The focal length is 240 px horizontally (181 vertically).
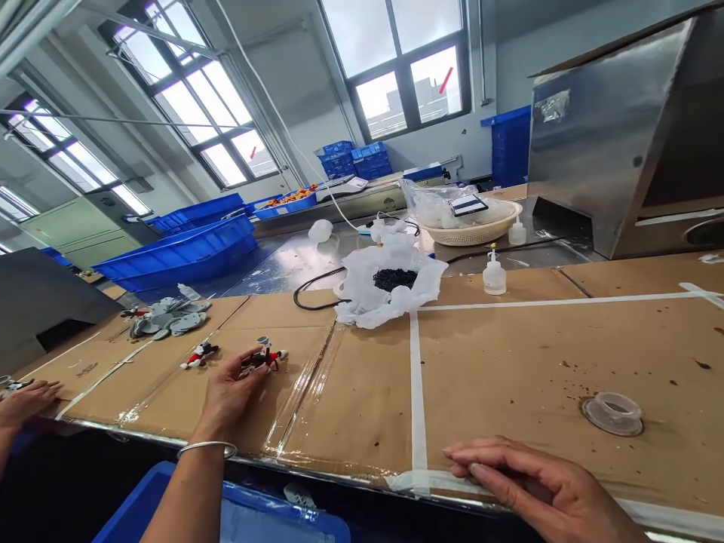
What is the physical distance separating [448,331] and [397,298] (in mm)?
112

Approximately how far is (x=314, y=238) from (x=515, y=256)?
0.72 meters

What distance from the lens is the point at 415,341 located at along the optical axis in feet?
1.29

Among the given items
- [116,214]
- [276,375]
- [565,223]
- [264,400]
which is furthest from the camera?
[116,214]

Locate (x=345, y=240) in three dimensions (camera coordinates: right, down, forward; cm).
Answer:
(-7.4, -17.9, 103.2)

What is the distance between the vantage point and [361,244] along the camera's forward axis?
102.4cm

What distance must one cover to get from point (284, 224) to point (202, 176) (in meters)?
2.83

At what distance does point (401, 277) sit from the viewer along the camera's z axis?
54.7 cm

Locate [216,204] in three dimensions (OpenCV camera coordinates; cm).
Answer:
(-112.7, -69.2, 176.1)

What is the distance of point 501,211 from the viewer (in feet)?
2.00

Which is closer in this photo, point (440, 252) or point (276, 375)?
point (276, 375)

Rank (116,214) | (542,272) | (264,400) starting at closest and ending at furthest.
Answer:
(264,400) < (542,272) < (116,214)

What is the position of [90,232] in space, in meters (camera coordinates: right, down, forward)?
(-1.948, -0.372, 1.584)

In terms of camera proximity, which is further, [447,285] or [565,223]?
[565,223]

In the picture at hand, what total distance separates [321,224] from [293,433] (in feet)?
2.94

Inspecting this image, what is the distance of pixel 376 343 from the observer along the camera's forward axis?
410mm

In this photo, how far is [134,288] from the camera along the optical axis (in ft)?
3.87

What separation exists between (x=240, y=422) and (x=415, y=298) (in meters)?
0.36

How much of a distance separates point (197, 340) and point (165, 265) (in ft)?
1.82

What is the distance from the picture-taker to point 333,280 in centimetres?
67.4

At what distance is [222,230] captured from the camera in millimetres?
935

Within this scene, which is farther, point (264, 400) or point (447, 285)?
point (447, 285)

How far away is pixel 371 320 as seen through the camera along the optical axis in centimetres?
40.9
